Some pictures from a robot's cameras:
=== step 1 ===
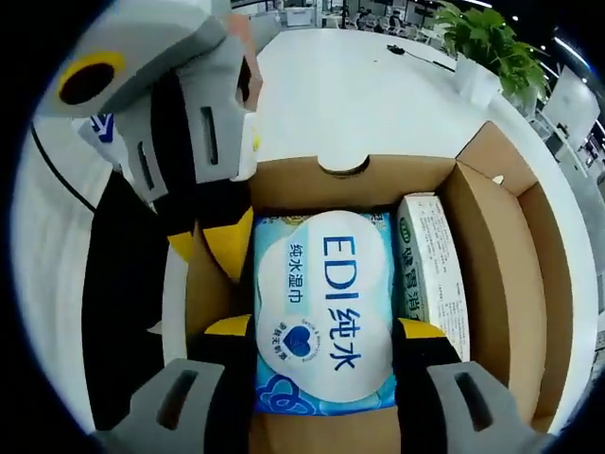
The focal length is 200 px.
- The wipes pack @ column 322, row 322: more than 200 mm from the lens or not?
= Nope.
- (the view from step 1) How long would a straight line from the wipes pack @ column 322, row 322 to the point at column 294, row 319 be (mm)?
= 15
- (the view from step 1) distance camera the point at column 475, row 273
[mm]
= 89
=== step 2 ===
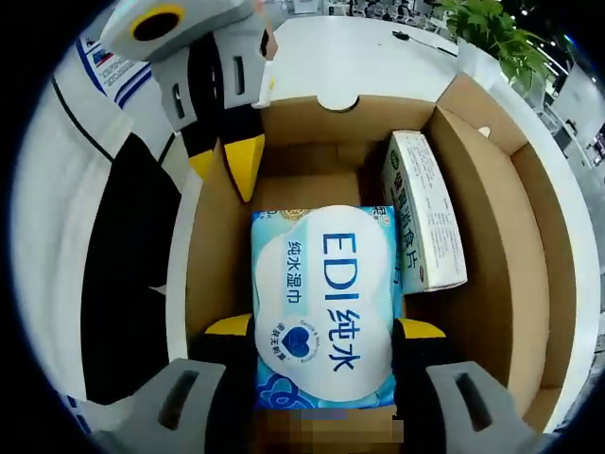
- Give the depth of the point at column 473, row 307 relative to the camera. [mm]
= 88
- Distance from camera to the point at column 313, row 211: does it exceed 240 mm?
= Nope.
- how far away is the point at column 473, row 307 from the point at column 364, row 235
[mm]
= 85
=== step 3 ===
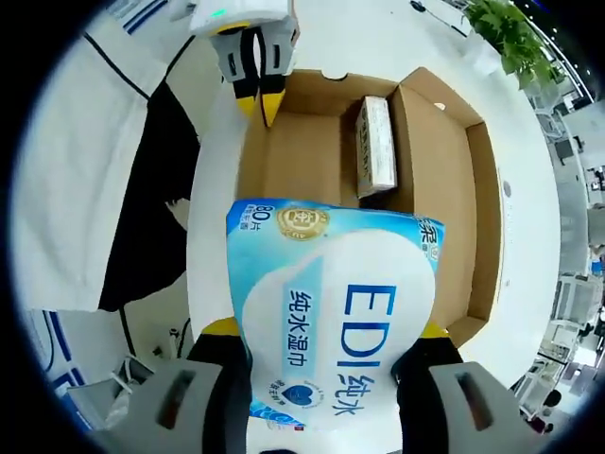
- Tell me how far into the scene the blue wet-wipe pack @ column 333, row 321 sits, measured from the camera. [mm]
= 64
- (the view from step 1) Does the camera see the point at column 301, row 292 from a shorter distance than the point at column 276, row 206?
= Yep.
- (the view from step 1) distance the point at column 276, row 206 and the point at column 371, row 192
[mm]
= 63
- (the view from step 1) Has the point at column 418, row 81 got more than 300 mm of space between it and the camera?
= Yep.
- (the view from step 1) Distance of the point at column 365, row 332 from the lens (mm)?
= 90
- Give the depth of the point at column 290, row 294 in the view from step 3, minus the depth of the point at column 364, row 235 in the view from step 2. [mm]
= -47
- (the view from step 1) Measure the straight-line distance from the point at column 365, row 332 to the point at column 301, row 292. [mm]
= 39
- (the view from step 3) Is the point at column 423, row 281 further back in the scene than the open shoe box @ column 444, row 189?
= Nope.
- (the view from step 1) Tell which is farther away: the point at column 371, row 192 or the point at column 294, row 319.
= point at column 371, row 192
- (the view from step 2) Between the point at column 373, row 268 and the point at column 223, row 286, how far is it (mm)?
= 87
